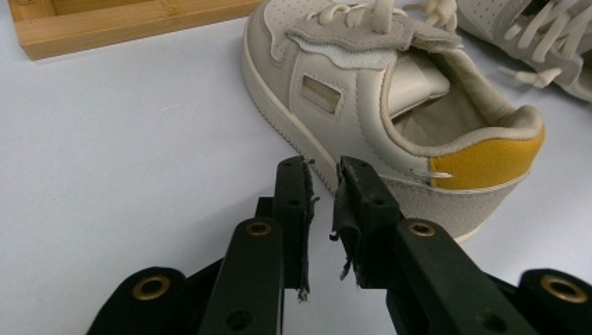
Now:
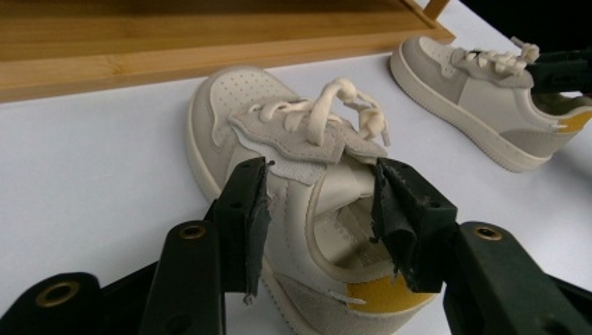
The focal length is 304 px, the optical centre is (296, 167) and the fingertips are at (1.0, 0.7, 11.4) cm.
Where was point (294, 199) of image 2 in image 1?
[365, 86]
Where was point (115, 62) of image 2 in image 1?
[169, 5]
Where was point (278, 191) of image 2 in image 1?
[347, 85]
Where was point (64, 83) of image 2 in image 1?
[127, 27]
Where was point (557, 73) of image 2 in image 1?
out of view
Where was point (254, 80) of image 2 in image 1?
[306, 0]
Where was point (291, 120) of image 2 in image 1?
[353, 16]
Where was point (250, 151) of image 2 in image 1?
[313, 54]
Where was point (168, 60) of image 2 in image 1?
[217, 0]
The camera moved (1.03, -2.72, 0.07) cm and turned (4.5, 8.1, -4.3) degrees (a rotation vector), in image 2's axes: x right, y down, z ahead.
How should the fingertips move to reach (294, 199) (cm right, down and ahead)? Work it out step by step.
Same point in image 1: (365, 86)
Lens distortion: small
With the camera's turn undone = (365, 86) rotated by (-4.5, -8.1, 4.3) degrees = (325, 116)
Parallax in y = 116 - 199 = -83 px
Pixels from centre = 116 - 167 = -51 px
Depth = (focal length · move down - pixels from centre · move ahead) / parallax = (304 · (-2.72) - (-51) · 0.07) / (-83) = (-826.88 - (-3.57)) / (-83) = -823.31 / (-83) = 9.9 cm
Right of the camera = (x - centre x) · depth / focal length = (294 - 296) · 9.9 / 304 = -0.1 cm
Down from the camera = (y - centre y) · depth / focal length = (199 - 167) · 9.9 / 304 = 1.0 cm
From the fingertips = (right, down, depth) - fingertips = (-0.1, 1.0, 9.9) - (1.0, 0.7, 11.4) = (-1.1, 0.3, -1.5) cm
Between the fingers? yes
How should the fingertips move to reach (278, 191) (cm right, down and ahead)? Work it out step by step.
Same point in image 1: (347, 85)
Lens distortion: small
With the camera's turn undone = (347, 85) rotated by (-4.5, -8.1, 4.3) degrees = (308, 113)
Parallax in y = 113 - 191 = -78 px
Pixels from centre = 113 - 167 = -54 px
Depth = (focal length · move down - pixels from centre · move ahead) / parallax = (304 · (-2.72) - (-54) · 0.07) / (-78) = (-826.88 - (-3.78)) / (-78) = -823.1 / (-78) = 10.6 cm
Right of the camera = (x - centre x) · depth / focal length = (278 - 296) · 10.6 / 304 = -0.6 cm
Down from the camera = (y - centre y) · depth / focal length = (191 - 167) · 10.6 / 304 = 0.8 cm
From the fingertips = (right, down, depth) - fingertips = (-0.6, 0.8, 10.6) - (1.0, 0.7, 11.4) = (-1.6, 0.1, -0.8) cm
Between the fingers? yes
